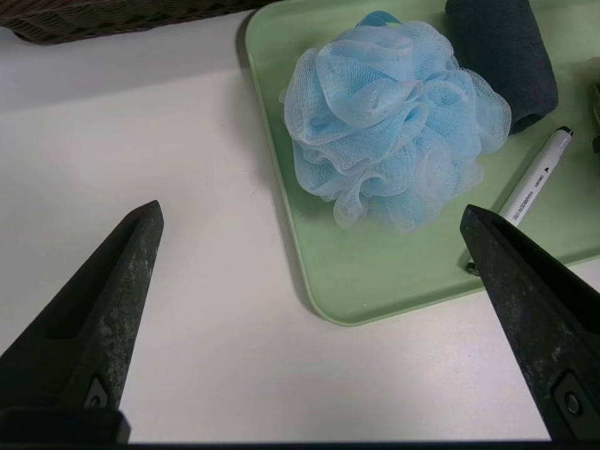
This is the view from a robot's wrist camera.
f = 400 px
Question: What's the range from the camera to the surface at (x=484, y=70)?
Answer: Approx. 33.0 centimeters

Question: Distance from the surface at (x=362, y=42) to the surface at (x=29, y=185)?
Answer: Approx. 26.3 centimeters

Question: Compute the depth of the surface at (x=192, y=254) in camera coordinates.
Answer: Approx. 31.0 centimeters

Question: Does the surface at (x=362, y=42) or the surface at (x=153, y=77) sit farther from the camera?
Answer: The surface at (x=153, y=77)

